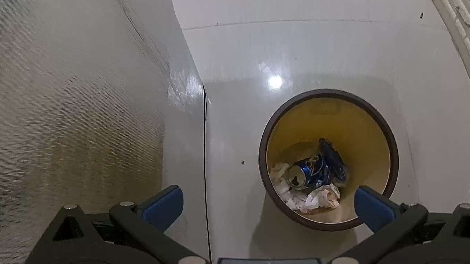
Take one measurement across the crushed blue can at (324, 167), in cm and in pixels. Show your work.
True size ≈ 12.5 cm
Endpoints: (300, 190), (339, 155)
Size in the image = √((339 - 300)² + (190 - 155)²) = 52 px
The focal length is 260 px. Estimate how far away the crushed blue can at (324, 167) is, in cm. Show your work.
Distance from the camera = focal length × true size / size in the image = 260 × 12.5 / 52 = 62.5 cm
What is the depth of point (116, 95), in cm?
20.1
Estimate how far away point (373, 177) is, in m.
0.494
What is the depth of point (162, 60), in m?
0.322
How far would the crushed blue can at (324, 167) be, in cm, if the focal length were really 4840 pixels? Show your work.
Distance from the camera = focal length × true size / size in the image = 4840 × 12.5 / 52 = 1163.5 cm
